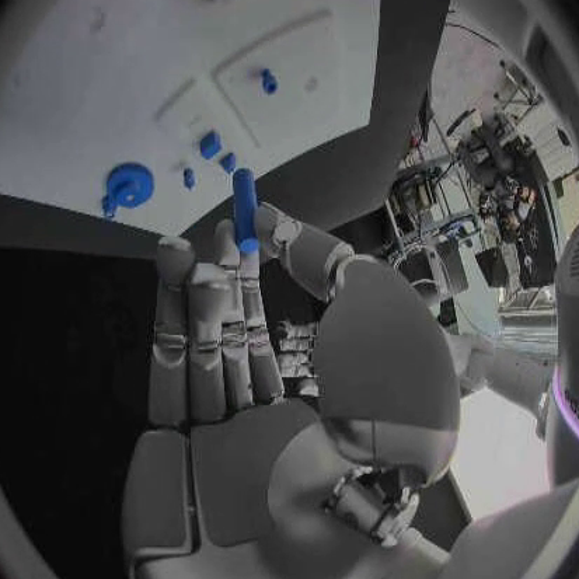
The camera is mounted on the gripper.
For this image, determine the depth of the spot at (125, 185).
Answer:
15.5 centimetres
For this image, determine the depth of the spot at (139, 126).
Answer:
12.1 centimetres
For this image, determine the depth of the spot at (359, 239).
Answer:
132.6 centimetres
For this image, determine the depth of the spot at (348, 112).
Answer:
20.4 centimetres
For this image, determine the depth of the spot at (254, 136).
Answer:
20.1 centimetres
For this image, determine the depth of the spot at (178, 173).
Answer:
20.1 centimetres
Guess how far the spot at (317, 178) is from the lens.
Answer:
34.7 centimetres
